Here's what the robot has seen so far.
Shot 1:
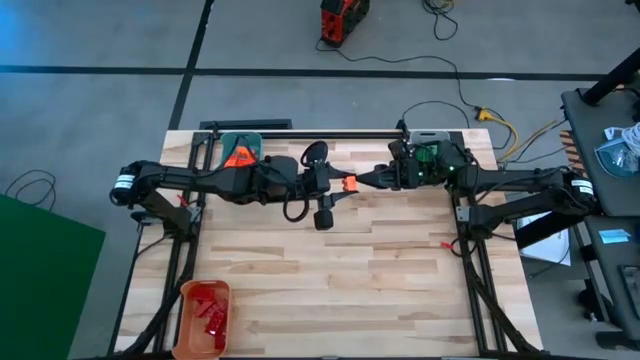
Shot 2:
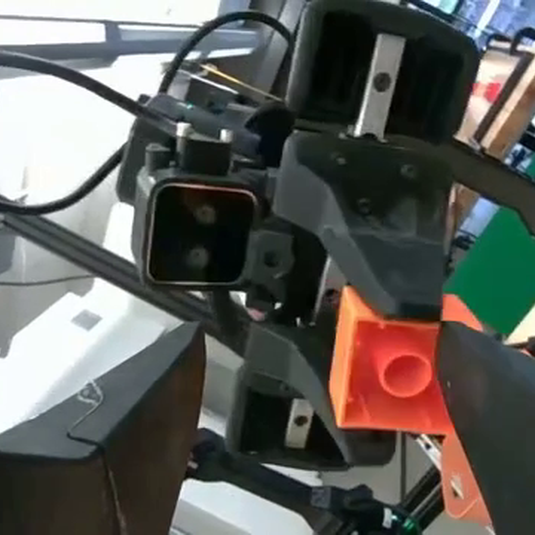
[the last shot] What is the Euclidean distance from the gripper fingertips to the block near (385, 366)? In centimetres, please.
1.5 cm
